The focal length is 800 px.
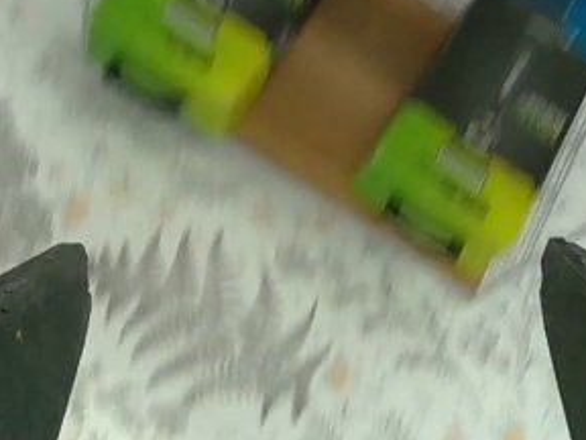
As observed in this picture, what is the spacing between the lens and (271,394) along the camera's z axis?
1.534ft

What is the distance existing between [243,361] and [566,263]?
0.35 m

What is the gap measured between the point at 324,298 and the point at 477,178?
0.387 ft

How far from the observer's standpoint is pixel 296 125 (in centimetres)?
51.9

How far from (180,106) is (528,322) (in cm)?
26.4

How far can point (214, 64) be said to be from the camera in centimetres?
45.9

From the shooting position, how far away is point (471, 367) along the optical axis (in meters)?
0.50

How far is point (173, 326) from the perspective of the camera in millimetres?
467

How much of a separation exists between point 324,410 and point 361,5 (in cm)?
28.3

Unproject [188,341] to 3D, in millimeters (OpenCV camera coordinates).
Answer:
(-60, 69, 467)

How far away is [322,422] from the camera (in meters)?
0.47

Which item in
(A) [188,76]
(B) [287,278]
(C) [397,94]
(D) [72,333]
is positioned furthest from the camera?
(C) [397,94]

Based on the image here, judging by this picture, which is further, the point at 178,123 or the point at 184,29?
the point at 178,123

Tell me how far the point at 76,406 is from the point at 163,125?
0.18 m

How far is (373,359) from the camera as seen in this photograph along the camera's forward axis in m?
0.49

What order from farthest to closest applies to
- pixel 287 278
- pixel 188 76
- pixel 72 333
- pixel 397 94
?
pixel 397 94
pixel 287 278
pixel 188 76
pixel 72 333

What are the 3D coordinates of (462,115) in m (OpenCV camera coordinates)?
(0.105, -0.065, 0.489)

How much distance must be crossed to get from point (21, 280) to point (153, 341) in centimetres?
34.6

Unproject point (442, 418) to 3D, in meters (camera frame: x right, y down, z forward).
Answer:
(0.090, 0.119, 0.488)

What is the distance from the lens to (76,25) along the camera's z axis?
52.0 cm

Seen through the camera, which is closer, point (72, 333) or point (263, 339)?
point (72, 333)

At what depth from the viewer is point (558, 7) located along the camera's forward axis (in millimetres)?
277

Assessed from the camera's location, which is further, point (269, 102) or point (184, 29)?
point (269, 102)
